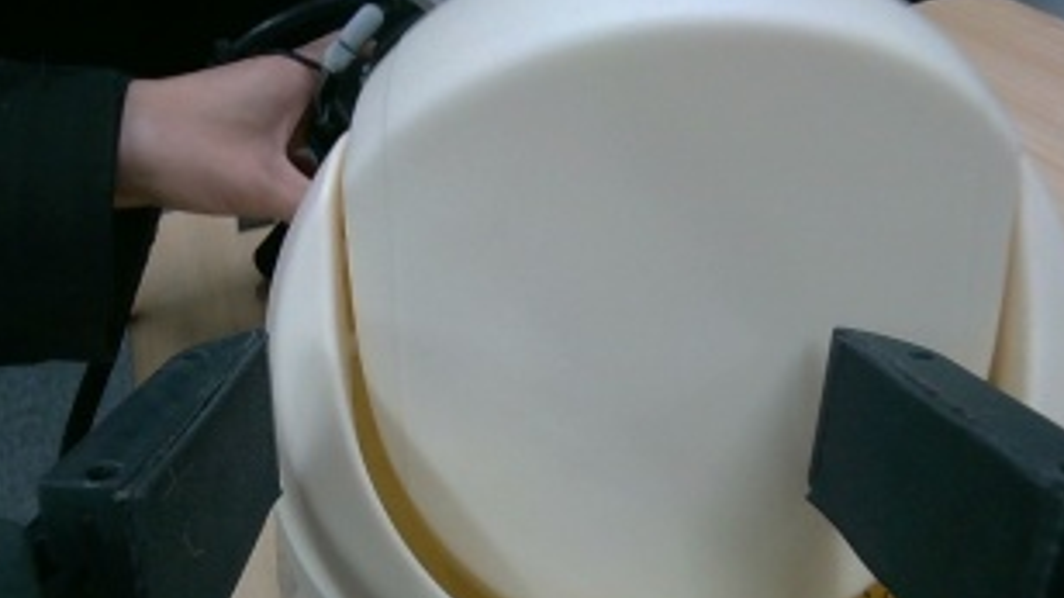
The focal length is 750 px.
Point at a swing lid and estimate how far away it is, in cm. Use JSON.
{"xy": [651, 254], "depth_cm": 10.4}
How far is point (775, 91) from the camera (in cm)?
9.8
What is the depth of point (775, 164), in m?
0.100
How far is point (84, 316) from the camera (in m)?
0.265
